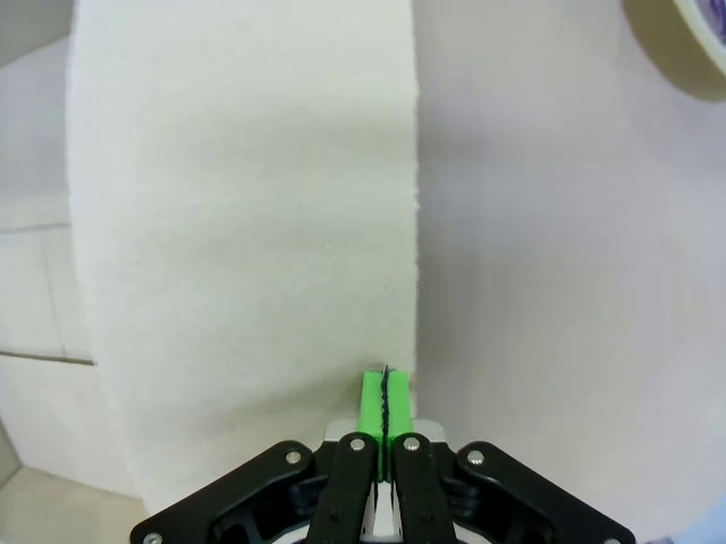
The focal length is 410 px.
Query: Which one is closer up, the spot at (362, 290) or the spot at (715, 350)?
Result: spot at (362, 290)
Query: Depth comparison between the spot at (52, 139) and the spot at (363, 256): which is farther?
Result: spot at (52, 139)
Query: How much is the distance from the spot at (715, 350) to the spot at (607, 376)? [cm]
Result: 10
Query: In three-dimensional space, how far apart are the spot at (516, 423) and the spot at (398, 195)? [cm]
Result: 17
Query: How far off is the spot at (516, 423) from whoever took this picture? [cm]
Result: 23
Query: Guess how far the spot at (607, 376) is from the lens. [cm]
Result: 22
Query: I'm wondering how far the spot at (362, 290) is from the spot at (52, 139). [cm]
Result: 23
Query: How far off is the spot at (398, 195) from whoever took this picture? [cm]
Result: 14
